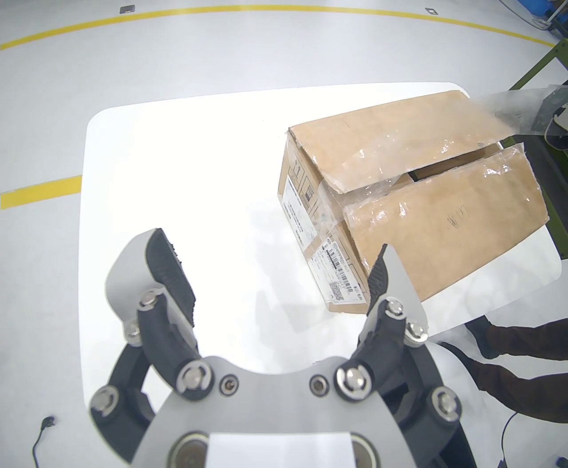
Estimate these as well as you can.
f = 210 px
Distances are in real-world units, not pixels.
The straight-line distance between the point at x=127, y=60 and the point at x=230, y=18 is 897mm.
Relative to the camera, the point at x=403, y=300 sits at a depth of 89mm.
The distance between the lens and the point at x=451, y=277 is 215mm.
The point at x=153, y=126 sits 434mm from the camera.
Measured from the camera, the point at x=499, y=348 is 851mm away.
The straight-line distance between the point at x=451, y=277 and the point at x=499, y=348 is 1133mm.
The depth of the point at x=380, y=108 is 284mm.
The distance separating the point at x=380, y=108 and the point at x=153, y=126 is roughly 435mm.
